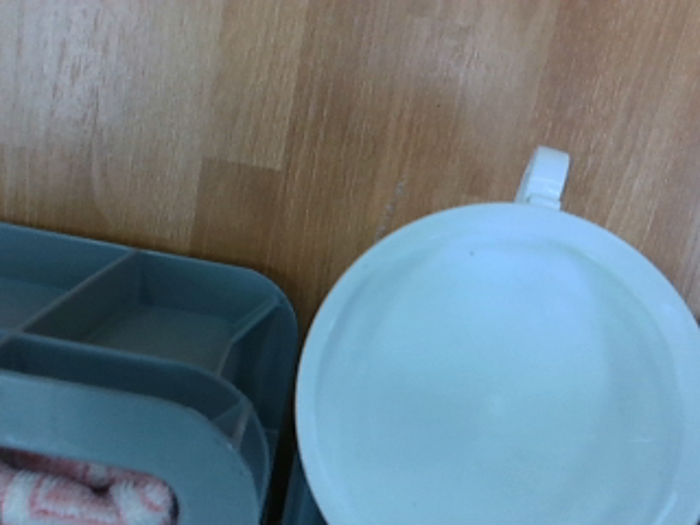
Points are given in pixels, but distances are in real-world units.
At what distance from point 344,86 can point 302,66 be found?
1.5cm

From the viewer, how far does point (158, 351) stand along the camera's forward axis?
19.0 centimetres

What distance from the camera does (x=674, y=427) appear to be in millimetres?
108

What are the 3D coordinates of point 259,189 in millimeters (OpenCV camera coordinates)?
(-36, -25, 234)

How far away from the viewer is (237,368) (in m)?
0.223

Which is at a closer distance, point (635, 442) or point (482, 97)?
point (635, 442)

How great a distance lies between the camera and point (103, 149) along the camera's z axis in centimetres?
22.9

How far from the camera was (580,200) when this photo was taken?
237 mm

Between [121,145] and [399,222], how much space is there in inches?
3.89

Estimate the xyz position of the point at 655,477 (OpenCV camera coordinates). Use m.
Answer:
(0.047, 0.035, 0.108)

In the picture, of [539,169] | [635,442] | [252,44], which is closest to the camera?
[635,442]

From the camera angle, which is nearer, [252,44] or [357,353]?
[357,353]

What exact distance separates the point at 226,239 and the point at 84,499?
0.123 metres

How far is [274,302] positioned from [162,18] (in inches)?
3.94

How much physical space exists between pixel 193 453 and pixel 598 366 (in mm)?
76

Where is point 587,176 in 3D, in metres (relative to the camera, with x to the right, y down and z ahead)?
(0.079, -0.030, 0.235)

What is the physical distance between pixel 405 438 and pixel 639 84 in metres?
0.169

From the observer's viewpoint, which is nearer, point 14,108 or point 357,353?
point 357,353

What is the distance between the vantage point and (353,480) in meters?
0.110

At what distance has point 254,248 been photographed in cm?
23.8

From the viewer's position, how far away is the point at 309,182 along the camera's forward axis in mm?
233

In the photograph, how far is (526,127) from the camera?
0.756ft

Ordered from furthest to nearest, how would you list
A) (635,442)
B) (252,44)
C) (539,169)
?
(252,44)
(539,169)
(635,442)
